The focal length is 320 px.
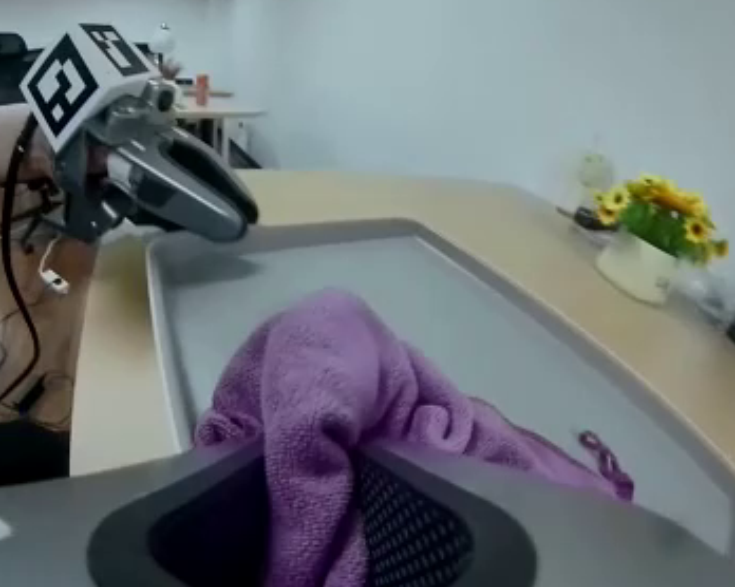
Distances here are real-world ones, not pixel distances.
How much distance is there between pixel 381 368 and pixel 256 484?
5.8cm

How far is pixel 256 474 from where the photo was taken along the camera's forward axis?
84 mm

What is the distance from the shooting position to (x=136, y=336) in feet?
0.509

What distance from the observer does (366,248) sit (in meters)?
0.287

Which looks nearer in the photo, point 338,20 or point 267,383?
point 267,383

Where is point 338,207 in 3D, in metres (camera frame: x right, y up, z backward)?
(-0.034, 0.107, -0.386)

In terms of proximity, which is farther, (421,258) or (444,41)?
(444,41)

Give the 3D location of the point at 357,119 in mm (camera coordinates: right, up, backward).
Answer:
(-31, 893, -1507)

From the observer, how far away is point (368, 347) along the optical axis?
0.116 m

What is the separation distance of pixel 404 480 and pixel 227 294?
0.156 metres

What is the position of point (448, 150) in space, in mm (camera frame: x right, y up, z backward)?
(307, 517, -1103)

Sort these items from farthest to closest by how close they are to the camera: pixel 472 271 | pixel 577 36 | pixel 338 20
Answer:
pixel 338 20 → pixel 577 36 → pixel 472 271

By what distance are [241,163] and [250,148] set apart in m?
0.192

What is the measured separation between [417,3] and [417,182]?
1.054 m

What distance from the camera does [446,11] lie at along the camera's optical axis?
93.3cm

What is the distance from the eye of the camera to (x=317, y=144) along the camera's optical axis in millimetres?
1873

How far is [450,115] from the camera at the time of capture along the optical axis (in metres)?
1.060

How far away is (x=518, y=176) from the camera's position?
902 millimetres

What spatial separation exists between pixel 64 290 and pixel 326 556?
5.751ft

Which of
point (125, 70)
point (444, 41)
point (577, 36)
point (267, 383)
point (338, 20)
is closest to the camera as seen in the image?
point (267, 383)

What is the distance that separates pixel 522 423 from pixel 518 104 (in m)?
1.001

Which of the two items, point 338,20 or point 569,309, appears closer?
point 569,309

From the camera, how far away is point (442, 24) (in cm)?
96.6
